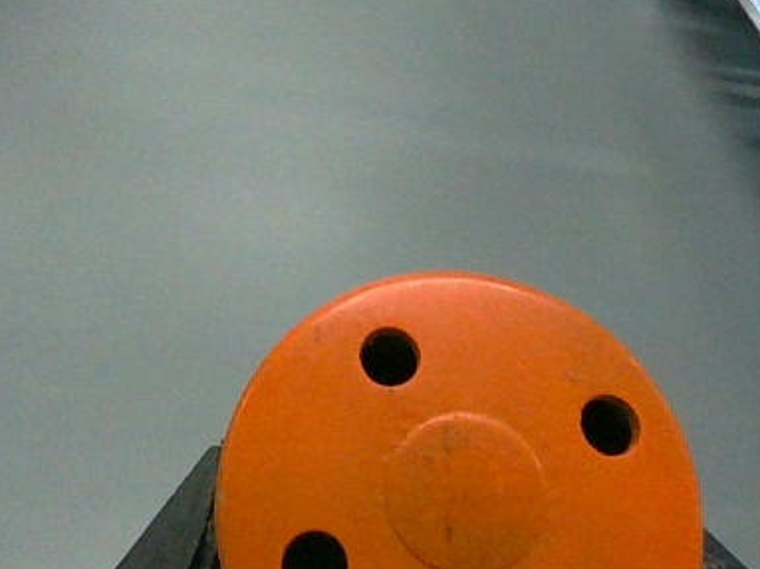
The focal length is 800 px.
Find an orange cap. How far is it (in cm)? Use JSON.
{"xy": [461, 504], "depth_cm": 7.0}
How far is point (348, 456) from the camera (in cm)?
7.2
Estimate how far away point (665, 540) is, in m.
0.071
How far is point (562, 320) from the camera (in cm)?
7.6
